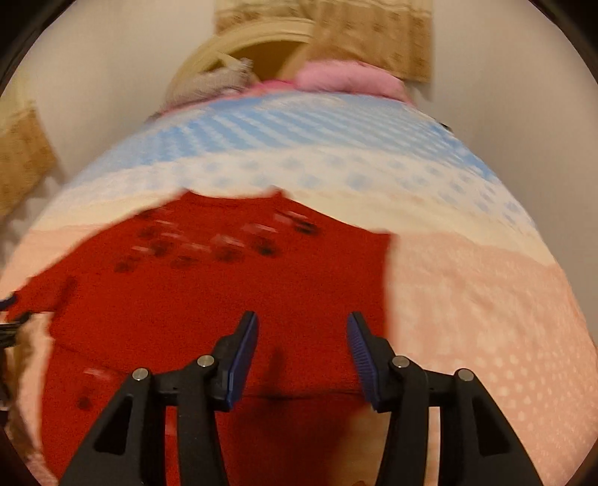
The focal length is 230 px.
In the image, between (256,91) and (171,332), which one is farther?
(256,91)

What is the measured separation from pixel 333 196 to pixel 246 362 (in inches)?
9.92

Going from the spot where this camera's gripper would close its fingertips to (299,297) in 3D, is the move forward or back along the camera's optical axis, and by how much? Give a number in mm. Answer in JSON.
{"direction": "forward", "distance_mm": 66}

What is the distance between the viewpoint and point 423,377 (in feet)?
0.214

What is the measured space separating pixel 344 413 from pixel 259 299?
0.382 ft

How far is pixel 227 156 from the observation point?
0.396 metres

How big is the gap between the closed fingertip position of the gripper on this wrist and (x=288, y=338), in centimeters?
4.8

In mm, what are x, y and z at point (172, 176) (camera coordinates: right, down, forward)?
(-247, -156, 373)

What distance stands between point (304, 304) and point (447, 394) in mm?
138

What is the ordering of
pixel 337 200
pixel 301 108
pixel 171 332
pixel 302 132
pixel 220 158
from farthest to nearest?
pixel 301 108, pixel 302 132, pixel 220 158, pixel 337 200, pixel 171 332

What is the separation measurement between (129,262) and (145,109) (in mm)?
2190

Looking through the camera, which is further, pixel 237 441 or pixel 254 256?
pixel 254 256

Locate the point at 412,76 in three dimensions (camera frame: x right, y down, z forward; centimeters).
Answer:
(76.3, -124.1, 106.9)

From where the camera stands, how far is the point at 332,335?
166mm

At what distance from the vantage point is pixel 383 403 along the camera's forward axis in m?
0.063

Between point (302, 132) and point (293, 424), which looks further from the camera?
point (302, 132)

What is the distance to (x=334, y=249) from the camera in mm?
231

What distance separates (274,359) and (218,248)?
0.140m

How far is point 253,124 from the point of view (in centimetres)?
55.7

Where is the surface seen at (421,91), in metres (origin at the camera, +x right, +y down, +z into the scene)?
(0.876, -1.220, 1.184)

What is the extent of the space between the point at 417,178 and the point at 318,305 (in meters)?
0.280

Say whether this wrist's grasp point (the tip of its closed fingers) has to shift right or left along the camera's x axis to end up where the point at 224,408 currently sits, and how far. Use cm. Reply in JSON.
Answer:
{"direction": "left", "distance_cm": 2.7}

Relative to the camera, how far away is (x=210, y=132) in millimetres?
549

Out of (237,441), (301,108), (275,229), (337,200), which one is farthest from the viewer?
(301,108)

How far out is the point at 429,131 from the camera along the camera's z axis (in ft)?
1.718

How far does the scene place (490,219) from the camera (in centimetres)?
26.5

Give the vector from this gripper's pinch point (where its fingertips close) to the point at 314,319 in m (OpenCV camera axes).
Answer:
(0.009, 0.012, 0.050)
